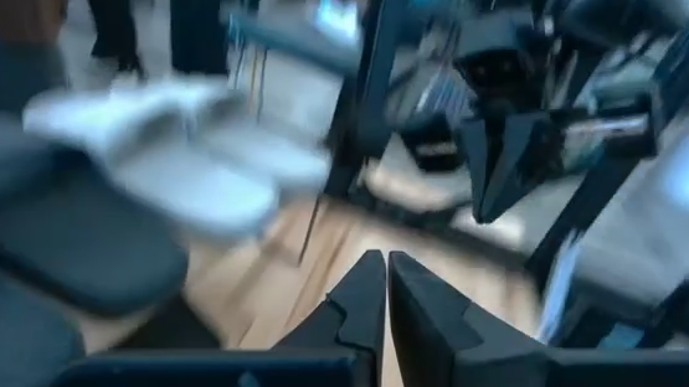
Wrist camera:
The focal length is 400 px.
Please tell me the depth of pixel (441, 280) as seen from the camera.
85 millimeters
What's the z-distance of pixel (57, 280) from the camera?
245 millimeters
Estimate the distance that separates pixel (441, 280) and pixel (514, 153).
211 millimeters
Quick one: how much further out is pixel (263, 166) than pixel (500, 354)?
321 millimeters
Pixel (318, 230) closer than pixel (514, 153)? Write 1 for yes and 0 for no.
0
